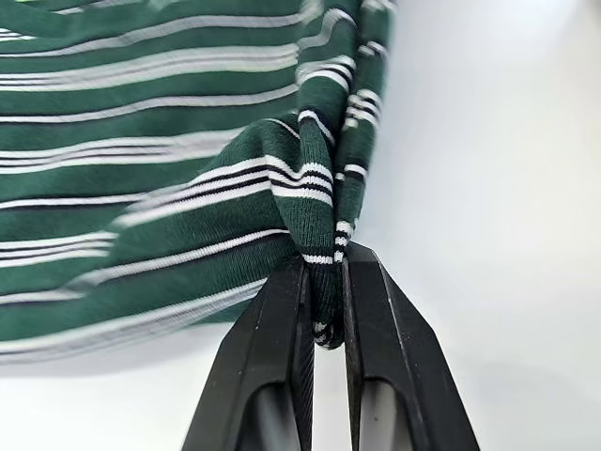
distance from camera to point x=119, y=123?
16.1 centimeters

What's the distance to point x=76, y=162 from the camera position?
15.0 centimeters

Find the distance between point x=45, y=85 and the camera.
17.3 centimeters

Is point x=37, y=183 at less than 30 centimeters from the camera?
yes

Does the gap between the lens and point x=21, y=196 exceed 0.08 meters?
yes

